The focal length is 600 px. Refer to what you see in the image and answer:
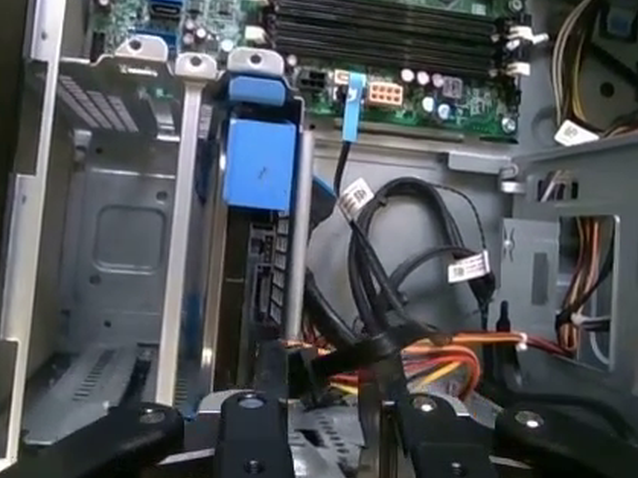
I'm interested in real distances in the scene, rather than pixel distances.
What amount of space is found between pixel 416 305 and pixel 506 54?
0.154 meters

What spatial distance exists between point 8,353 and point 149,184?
0.590ft

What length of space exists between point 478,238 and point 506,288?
59mm

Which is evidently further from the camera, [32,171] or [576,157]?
[576,157]

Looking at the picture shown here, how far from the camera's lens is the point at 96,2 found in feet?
0.994

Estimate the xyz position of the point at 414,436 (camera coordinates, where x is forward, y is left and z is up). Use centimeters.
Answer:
(10.9, -1.7, -3.5)

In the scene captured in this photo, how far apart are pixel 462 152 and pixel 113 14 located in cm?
21.2

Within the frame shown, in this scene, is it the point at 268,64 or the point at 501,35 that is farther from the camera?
the point at 501,35

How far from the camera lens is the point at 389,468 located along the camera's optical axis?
12.5 centimetres

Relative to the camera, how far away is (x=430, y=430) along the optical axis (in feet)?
0.372

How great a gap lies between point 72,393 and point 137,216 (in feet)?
0.412

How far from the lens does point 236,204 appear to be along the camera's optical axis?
0.602 ft

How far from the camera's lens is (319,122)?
344 mm

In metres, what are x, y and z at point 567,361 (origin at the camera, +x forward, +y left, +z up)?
(0.312, -0.124, -0.061)

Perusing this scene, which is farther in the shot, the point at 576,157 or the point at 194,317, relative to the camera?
the point at 576,157

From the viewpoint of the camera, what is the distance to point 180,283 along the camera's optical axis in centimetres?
18.3

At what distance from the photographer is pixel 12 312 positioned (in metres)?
0.161

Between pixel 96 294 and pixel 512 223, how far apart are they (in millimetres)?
223

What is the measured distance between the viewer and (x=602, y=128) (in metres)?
0.381

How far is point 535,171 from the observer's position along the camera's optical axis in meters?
0.342

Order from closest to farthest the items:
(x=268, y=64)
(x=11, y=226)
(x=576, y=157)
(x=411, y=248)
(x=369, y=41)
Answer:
(x=11, y=226) < (x=268, y=64) < (x=576, y=157) < (x=369, y=41) < (x=411, y=248)

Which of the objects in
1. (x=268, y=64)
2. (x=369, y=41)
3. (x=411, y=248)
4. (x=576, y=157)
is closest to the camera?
(x=268, y=64)

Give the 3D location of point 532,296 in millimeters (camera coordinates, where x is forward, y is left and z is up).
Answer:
(317, -109, -29)
